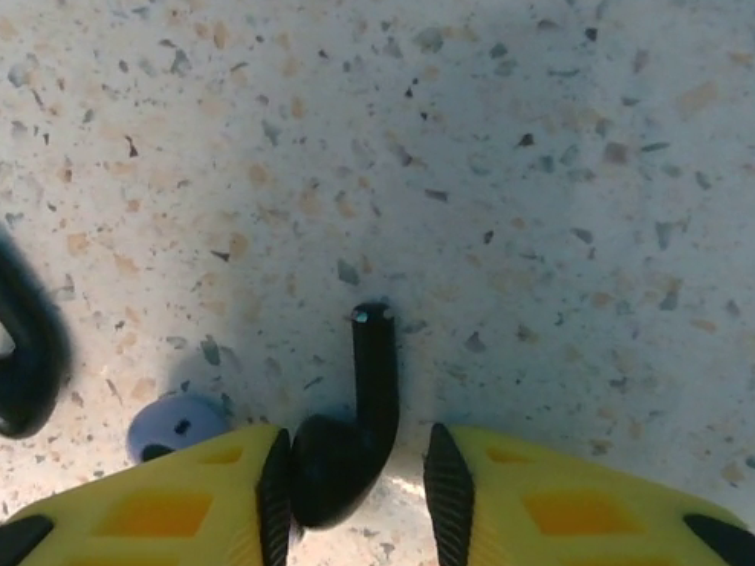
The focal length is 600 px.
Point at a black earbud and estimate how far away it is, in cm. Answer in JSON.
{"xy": [340, 458], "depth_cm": 8.8}
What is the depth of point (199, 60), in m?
0.09
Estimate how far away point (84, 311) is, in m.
0.10
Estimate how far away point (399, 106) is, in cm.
8.3
